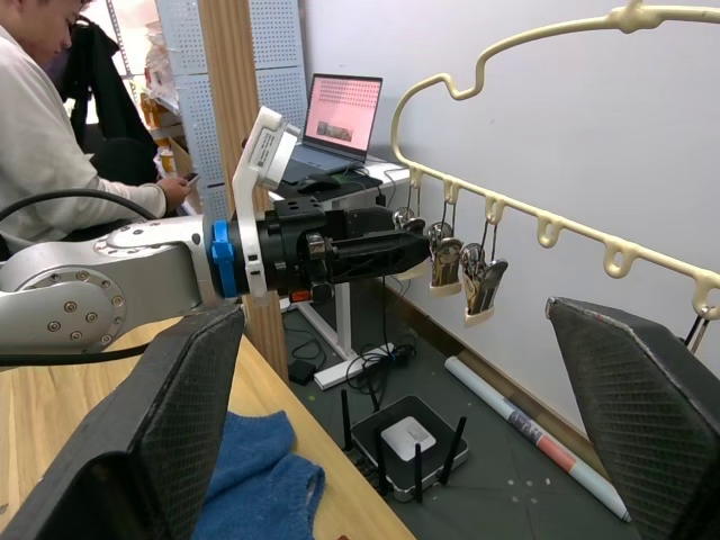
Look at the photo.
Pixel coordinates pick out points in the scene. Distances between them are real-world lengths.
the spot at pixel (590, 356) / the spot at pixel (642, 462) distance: 2.2 centimetres
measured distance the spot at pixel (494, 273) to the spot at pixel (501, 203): 5.4 centimetres
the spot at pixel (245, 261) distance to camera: 25.4 centimetres
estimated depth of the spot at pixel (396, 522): 34.1 centimetres
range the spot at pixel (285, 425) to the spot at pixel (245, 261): 21.5 centimetres
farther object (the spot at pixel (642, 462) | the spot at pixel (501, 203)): The spot at pixel (501, 203)
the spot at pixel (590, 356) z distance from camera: 8.9 centimetres
